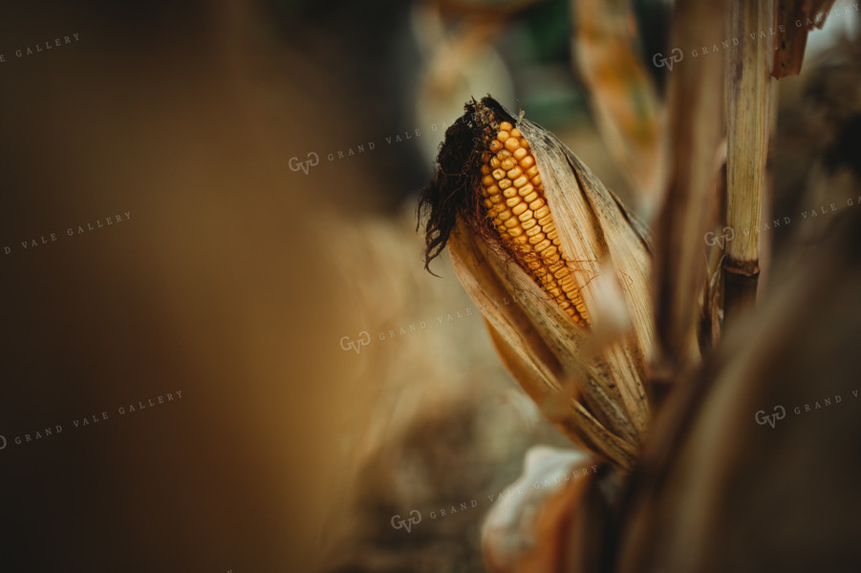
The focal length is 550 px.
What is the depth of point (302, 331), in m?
0.337
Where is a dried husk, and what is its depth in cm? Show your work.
Location: (544, 330)
Opposite edges: (489, 98), (615, 465)
Span in the image = √((615 − 489)² + (465 − 98)²) = 388 px
Actual span ≈ 20.2 cm
Depth = focal length × actual span / span in the image = 550 × 20.2 / 388 = 28.6 cm
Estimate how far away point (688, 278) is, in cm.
27.0
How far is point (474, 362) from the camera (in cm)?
34.2
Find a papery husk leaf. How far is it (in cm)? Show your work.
Location: (595, 248)
Opposite edges: (524, 119), (644, 432)
Span in the image = √((644 − 524)² + (432 − 119)²) = 335 px
Actual span ≈ 17.1 cm
Depth = focal length × actual span / span in the image = 550 × 17.1 / 335 = 28.1 cm
